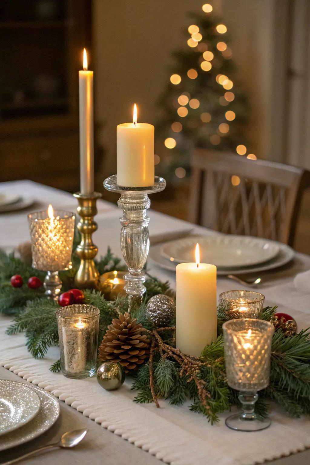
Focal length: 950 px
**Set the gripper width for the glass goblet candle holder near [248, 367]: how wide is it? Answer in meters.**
0.06 m.

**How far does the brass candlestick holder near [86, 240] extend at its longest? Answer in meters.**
0.16 m.

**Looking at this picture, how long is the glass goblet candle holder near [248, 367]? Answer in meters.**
0.14 m.

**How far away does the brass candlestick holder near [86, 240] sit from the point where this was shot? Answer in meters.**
1.64 m.

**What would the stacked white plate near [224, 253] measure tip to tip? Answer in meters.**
0.29 m.

